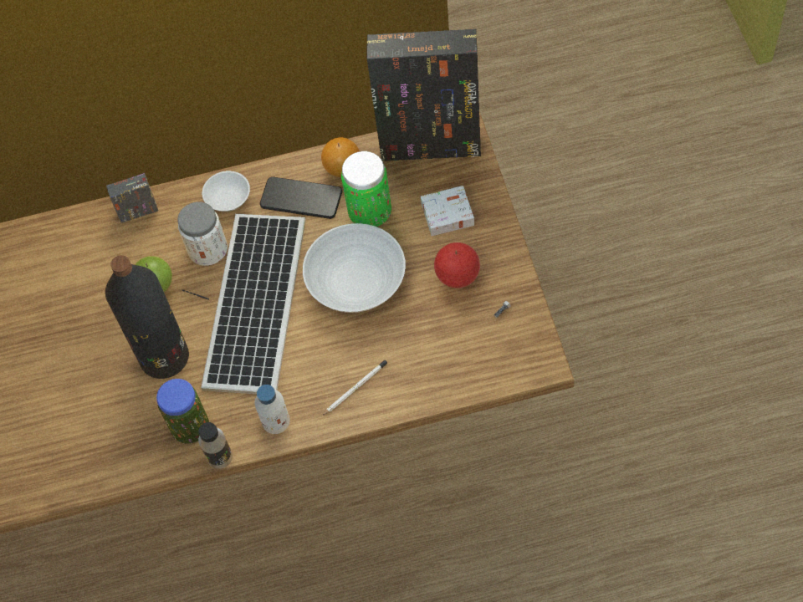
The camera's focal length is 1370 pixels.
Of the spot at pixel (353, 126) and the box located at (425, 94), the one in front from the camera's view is the box located at (425, 94).
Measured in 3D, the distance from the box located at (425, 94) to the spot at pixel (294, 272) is 0.4 m.
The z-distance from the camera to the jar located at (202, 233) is 2.4 m.
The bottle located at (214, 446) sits 2.2 m from the camera.
